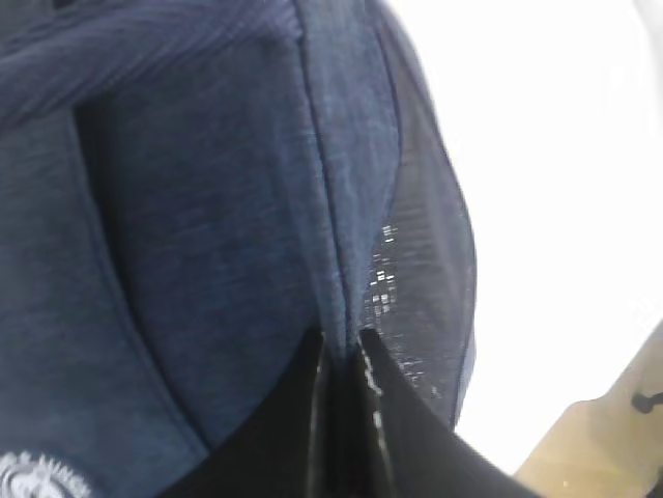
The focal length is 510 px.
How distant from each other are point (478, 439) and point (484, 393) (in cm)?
3.7

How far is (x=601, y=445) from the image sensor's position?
154.3 centimetres

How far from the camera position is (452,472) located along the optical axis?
0.214ft

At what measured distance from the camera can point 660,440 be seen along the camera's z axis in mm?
1668

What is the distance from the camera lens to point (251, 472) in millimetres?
65

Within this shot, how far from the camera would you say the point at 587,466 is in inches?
59.21

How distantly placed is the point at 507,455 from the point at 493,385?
6.0 cm

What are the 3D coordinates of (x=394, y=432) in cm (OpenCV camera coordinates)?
(0.9, 3.0, 7.6)

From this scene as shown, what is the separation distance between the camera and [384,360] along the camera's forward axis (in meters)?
0.099

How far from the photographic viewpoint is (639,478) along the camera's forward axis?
5.232ft

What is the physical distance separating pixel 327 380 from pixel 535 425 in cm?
42.4

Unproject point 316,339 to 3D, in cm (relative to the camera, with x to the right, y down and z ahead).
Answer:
(-0.3, 2.3, 10.8)

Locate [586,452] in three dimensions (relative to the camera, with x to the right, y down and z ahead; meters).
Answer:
(0.749, 0.648, 1.511)

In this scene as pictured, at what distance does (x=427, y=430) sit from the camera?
7.7 cm

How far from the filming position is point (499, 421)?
439 millimetres
